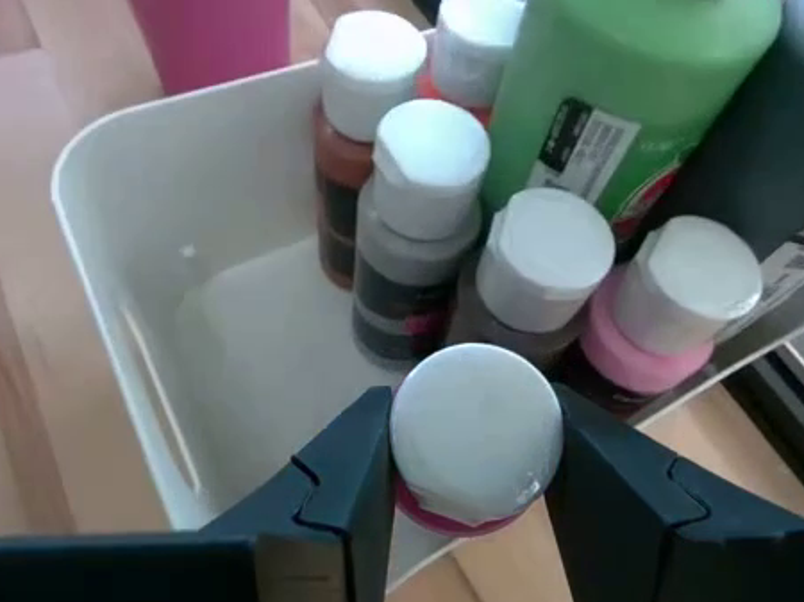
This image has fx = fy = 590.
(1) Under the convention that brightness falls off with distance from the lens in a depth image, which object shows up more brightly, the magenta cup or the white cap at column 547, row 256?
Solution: the white cap
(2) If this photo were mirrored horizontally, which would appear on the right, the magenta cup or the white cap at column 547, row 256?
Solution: the magenta cup
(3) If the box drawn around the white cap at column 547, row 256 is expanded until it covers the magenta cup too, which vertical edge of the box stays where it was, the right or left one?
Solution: right
